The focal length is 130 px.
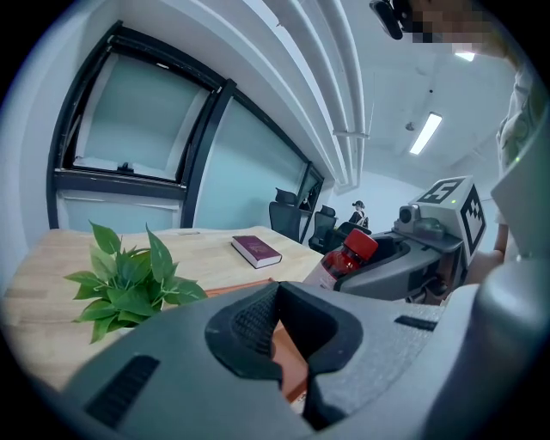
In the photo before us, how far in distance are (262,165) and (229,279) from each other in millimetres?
1269

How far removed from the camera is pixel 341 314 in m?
0.05

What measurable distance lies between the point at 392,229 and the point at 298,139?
5.436 ft

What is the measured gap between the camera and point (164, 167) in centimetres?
75.8

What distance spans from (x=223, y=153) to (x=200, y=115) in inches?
13.65

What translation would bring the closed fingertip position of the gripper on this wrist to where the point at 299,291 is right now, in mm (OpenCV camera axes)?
(9, -1, -23)

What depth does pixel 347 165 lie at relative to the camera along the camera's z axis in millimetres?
2217

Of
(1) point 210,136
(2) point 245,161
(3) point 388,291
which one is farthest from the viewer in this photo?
(2) point 245,161

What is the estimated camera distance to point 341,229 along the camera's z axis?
117.3 cm

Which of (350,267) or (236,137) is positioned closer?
(350,267)

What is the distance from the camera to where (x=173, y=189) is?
723mm

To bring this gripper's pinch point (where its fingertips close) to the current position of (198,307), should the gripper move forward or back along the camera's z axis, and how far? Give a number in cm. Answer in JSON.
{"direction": "back", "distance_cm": 5.1}

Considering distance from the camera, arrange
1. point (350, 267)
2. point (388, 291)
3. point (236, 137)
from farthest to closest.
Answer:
point (236, 137)
point (350, 267)
point (388, 291)

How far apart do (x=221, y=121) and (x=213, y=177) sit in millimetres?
463

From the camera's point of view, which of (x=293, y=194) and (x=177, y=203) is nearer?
(x=177, y=203)

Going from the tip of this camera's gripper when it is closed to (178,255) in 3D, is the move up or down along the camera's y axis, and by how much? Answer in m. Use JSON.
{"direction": "down", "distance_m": 0.083}

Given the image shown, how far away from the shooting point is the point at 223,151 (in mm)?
979

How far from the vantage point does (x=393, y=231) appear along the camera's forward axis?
144 millimetres

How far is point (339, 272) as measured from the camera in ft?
0.34

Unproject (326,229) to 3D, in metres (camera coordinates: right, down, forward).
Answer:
(0.933, 0.182, 2.303)

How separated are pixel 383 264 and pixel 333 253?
0.05m

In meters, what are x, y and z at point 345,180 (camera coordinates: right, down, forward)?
(1.778, -1.005, 3.027)

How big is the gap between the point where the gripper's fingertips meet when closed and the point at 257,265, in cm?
43.1

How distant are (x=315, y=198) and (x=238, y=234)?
8.084 feet

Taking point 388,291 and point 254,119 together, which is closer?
point 388,291

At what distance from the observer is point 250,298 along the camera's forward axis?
7.7 cm

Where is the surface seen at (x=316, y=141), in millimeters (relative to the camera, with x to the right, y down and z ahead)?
(516, -1000, 1483)
